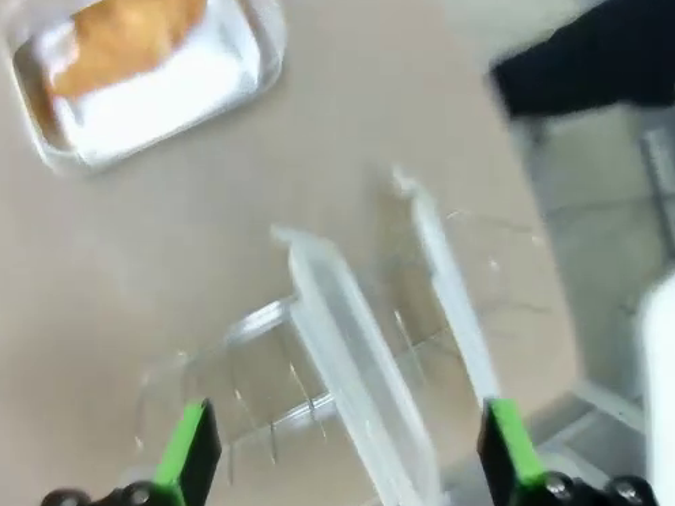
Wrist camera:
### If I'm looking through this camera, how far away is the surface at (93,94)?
The depth is 13.2 inches.

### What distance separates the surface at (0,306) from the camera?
Approximately 13.1 inches.

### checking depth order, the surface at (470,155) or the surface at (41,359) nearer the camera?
The closer one is the surface at (41,359).

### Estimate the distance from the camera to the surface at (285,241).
About 15.0 inches from the camera.

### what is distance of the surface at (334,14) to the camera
Somewhere near 14.7 inches.

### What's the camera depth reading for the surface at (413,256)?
It's roughly 16.0 inches from the lens.

